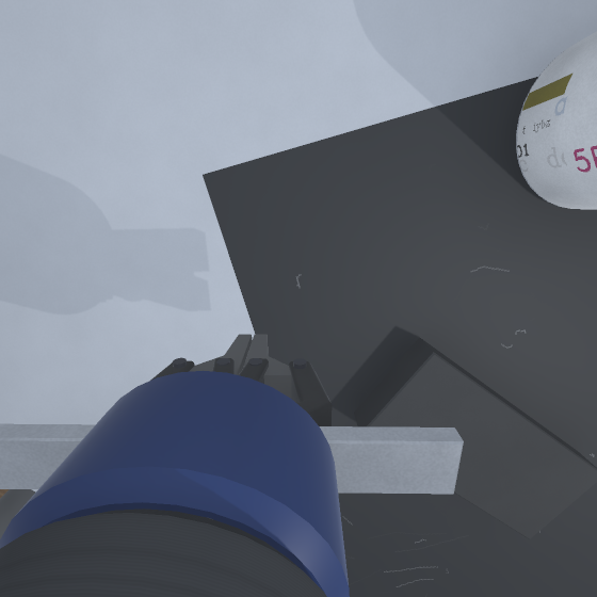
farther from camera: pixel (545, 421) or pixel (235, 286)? pixel (545, 421)
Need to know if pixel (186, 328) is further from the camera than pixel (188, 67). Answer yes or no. Yes
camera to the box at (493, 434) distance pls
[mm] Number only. 180
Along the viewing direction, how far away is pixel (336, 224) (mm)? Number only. 167
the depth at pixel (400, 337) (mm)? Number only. 185
